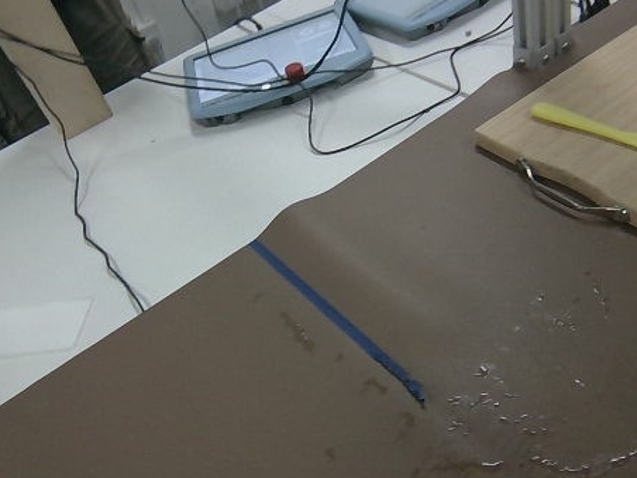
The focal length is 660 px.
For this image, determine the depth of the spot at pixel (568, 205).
about 555 mm
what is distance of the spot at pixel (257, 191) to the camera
about 874 mm
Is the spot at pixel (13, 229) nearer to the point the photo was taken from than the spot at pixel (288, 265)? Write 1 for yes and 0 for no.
0
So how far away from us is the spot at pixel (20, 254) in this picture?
about 902 mm
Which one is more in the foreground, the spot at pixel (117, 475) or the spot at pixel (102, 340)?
the spot at pixel (117, 475)
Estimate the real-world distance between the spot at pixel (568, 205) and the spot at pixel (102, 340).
about 425 mm
